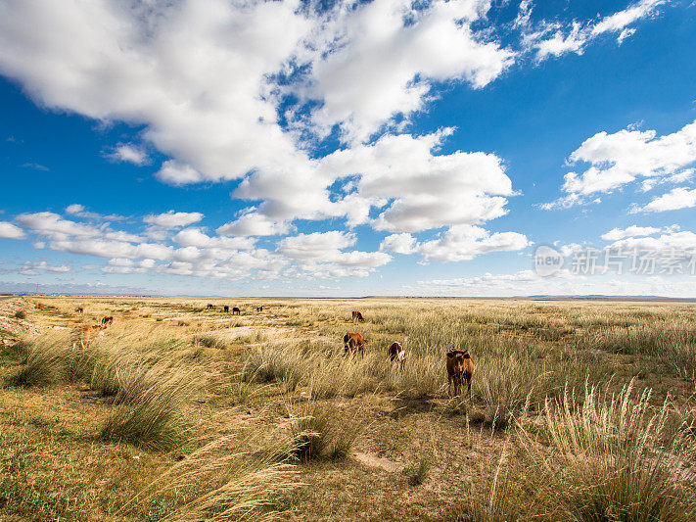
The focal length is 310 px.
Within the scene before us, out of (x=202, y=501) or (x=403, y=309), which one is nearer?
(x=202, y=501)

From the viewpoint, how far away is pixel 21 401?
5263mm

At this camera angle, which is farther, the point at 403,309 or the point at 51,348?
the point at 403,309

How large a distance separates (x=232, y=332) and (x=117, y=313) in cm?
2429

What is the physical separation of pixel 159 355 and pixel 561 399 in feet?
31.4

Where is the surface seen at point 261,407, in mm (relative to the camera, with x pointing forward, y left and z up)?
(6091, 1669, -2915)

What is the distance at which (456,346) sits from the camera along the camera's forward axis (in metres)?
12.3

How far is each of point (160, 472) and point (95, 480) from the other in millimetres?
571

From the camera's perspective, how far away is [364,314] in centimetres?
3354

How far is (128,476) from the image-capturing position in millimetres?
3366

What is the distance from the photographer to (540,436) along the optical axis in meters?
4.67

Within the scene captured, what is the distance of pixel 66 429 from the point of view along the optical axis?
4.24 meters

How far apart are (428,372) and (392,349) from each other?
1.89 meters

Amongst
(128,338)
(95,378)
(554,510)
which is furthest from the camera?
(128,338)

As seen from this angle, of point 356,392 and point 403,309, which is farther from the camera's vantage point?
point 403,309

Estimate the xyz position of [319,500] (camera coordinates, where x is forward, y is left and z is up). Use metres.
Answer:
(3.22, 0.29, -2.53)

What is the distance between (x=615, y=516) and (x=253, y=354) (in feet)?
31.9

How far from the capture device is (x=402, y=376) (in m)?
7.49

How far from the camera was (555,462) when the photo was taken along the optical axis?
3.69 metres

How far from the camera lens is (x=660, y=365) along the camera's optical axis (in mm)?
9463

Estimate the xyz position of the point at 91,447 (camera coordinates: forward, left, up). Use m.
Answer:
(3.82, 3.07, -2.26)

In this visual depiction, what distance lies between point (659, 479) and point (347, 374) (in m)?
5.25

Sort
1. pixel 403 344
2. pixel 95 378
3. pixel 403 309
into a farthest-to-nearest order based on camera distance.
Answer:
pixel 403 309 → pixel 403 344 → pixel 95 378
